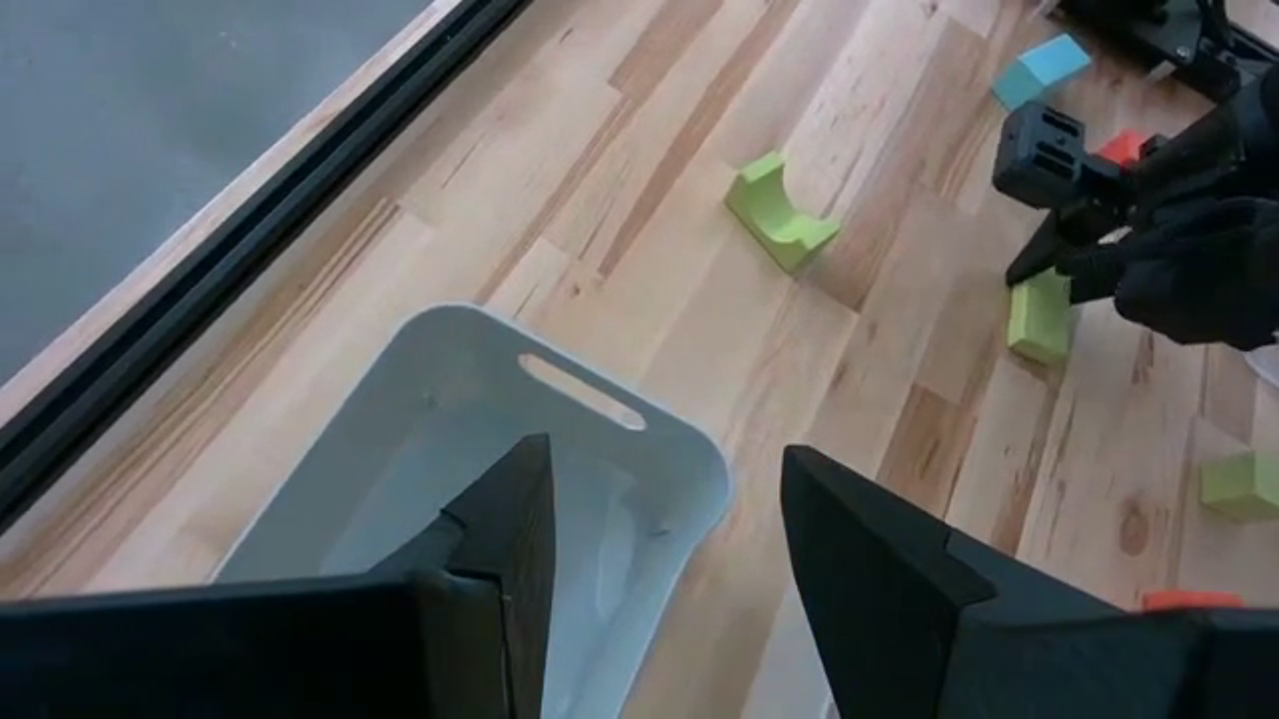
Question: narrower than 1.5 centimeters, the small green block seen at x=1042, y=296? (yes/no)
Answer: No

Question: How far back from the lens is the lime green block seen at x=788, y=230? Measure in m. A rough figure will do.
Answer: 0.37 meters

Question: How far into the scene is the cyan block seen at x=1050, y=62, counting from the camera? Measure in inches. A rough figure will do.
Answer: 18 inches

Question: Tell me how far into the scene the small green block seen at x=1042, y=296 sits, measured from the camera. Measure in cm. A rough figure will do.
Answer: 40 centimeters

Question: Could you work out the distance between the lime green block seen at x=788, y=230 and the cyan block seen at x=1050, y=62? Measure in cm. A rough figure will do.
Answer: 26 centimeters

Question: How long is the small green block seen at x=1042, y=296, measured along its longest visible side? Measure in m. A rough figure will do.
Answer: 0.06 meters

